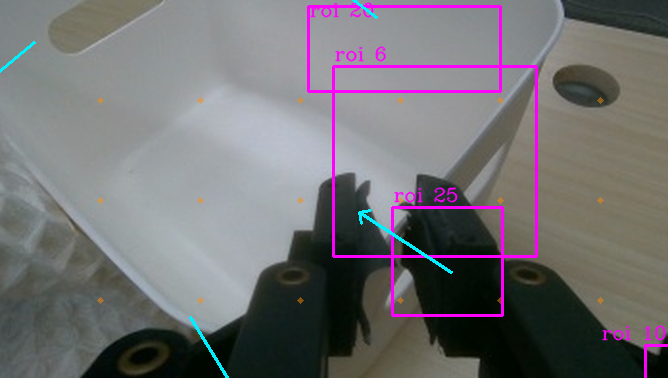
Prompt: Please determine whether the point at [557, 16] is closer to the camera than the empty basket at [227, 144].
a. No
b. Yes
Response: b. Yes

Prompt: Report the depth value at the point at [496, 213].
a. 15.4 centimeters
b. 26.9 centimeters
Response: b. 26.9 centimeters

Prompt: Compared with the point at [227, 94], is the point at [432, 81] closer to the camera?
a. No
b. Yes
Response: b. Yes

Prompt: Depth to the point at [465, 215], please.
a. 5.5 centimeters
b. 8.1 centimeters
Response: b. 8.1 centimeters

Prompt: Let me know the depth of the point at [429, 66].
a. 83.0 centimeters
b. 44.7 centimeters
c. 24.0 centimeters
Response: c. 24.0 centimeters

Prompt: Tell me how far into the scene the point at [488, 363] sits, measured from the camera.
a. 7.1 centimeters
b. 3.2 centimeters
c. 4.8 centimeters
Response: a. 7.1 centimeters

